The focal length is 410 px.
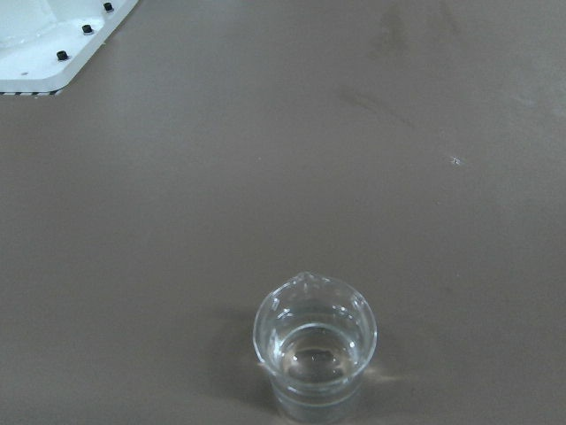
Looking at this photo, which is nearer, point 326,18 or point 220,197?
point 220,197

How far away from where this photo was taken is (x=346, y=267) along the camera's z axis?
0.26 metres

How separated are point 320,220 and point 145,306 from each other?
0.13 metres

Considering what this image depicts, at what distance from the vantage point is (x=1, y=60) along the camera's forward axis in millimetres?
447

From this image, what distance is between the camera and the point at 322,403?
0.20 m

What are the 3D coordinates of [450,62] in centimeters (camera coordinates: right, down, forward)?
(16.5, -14.7, 40.5)

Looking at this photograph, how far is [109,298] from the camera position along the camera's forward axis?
0.25 m

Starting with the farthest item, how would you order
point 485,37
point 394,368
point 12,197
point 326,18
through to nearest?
point 326,18 → point 485,37 → point 12,197 → point 394,368

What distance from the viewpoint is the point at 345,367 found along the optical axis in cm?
21.6

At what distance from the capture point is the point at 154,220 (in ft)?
0.96

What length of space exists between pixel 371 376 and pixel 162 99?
31.4 centimetres

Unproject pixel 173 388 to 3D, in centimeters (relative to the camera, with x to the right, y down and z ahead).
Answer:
(-5.8, 9.3, 21.5)

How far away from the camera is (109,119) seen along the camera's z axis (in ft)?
1.25

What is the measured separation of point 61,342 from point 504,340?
248mm

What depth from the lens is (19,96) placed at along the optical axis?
42.0cm

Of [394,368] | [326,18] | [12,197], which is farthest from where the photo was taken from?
[326,18]

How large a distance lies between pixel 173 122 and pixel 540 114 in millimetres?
317

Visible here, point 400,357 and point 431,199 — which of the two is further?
point 431,199

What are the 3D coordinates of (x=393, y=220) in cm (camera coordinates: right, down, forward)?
(7.4, 0.6, 27.9)

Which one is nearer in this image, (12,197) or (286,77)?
(12,197)

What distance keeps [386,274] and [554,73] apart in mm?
285

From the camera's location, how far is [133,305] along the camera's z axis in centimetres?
24.9

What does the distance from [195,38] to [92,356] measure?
376 mm
